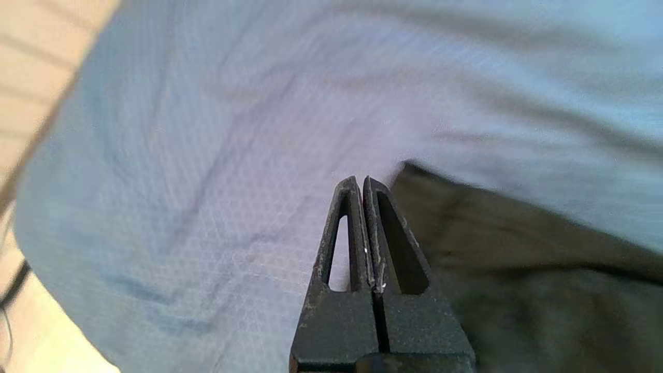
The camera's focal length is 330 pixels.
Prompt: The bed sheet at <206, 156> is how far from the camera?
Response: ~25.9 cm

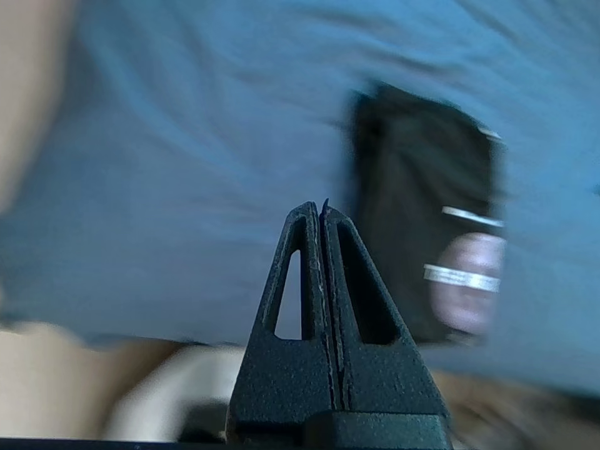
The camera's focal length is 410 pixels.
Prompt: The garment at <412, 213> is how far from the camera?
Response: ~49.2 cm

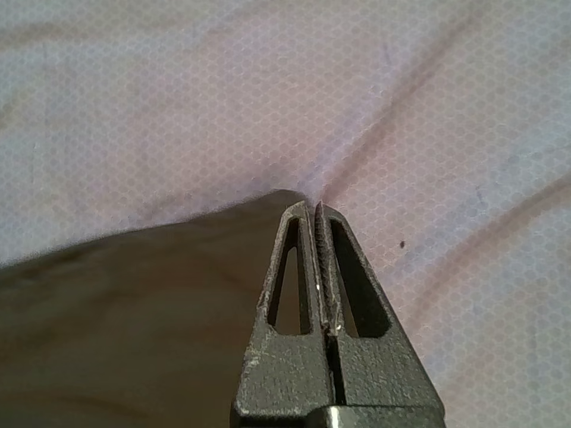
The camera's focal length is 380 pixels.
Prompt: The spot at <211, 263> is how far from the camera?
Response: ~25.4 cm

